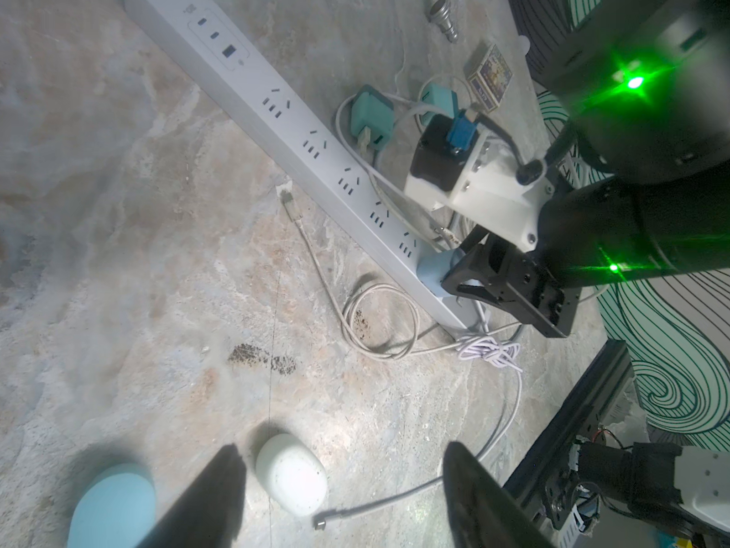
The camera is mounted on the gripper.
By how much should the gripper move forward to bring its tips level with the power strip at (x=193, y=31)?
22.4 centimeters
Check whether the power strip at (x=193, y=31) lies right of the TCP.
no
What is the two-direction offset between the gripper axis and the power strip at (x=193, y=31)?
left by 11.1 centimeters, up by 14.0 centimeters
